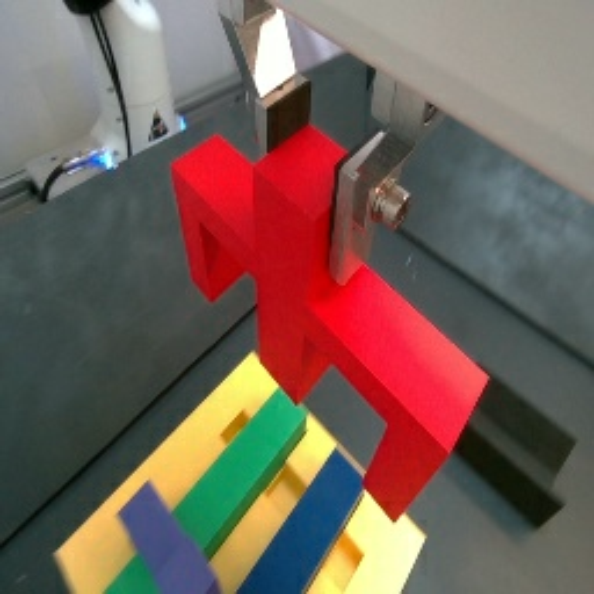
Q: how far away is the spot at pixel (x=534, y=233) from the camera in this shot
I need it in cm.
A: 55.5
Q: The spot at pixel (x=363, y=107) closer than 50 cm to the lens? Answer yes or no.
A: no
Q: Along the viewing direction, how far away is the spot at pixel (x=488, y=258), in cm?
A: 58.3
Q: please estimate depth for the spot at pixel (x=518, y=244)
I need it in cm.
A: 56.4
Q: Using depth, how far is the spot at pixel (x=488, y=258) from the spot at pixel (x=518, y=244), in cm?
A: 4.5
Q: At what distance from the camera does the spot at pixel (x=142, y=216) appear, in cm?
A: 44.7
